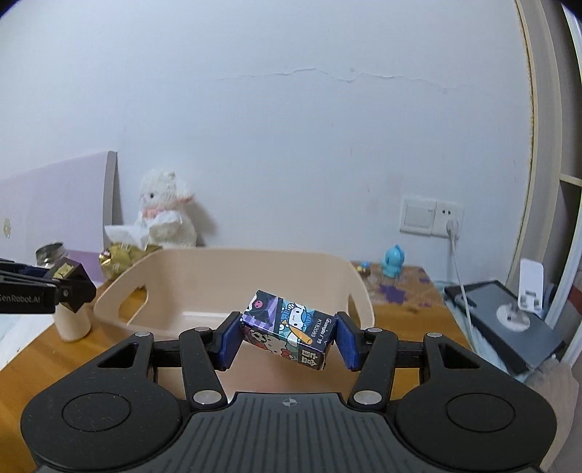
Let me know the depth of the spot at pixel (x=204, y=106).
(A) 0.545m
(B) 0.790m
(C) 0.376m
(A) 0.545m
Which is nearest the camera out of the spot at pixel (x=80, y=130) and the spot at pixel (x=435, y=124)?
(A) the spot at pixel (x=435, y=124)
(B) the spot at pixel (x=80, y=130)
(A) the spot at pixel (x=435, y=124)
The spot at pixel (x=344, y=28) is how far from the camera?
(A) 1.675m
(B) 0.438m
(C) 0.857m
(B) 0.438m
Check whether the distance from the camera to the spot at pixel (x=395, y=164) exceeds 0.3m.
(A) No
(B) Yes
(B) Yes
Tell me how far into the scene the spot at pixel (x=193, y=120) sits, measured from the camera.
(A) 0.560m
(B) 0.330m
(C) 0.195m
(A) 0.560m
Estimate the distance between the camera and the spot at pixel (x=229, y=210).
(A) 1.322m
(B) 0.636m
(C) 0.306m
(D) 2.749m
(B) 0.636m
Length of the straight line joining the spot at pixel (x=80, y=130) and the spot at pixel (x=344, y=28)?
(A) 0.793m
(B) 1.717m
(A) 0.793m
